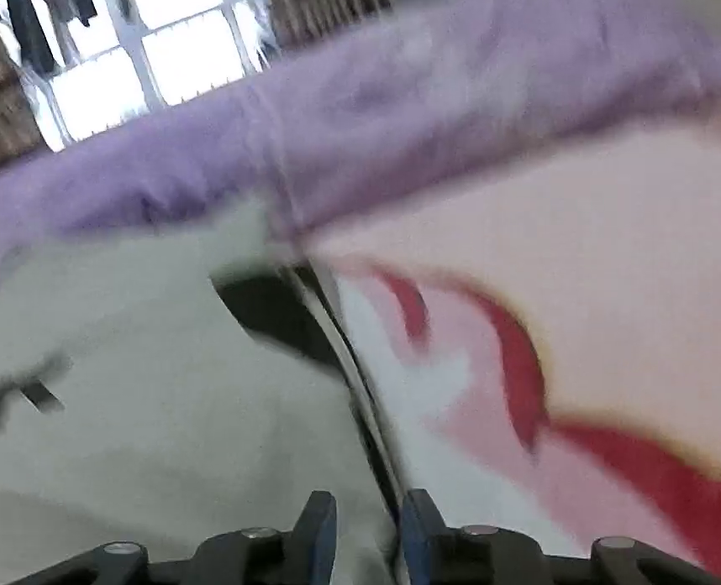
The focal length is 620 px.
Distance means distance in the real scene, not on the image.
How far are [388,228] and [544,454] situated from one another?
26.5 centimetres

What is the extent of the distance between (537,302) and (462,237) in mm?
105

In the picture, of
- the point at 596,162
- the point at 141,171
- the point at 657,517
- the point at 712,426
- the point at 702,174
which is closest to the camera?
the point at 657,517

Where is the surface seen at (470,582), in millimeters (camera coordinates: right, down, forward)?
(17, 44, 87)

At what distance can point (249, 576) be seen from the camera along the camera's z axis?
0.08 metres

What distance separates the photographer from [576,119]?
0.52m

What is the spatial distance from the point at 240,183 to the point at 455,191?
0.18m

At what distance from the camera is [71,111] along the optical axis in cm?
348.3

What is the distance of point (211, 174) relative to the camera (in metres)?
0.54

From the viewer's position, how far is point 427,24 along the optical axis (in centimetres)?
73.0

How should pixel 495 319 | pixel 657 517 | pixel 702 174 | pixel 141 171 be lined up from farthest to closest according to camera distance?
pixel 141 171 > pixel 702 174 > pixel 495 319 > pixel 657 517

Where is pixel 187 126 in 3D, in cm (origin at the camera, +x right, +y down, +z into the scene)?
(-19.4, -19.1, 67.7)

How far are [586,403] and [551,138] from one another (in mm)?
325

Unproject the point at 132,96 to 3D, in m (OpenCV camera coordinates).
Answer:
(-1.425, -1.264, 3.653)

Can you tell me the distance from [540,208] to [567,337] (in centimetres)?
15.6

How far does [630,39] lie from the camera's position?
0.67m

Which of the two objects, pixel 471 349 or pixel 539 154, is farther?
pixel 539 154

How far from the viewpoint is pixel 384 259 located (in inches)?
16.98

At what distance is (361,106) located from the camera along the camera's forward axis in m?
0.62

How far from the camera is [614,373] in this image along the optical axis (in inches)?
10.62

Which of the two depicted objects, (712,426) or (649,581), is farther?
(712,426)

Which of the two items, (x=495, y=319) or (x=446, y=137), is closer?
(x=495, y=319)
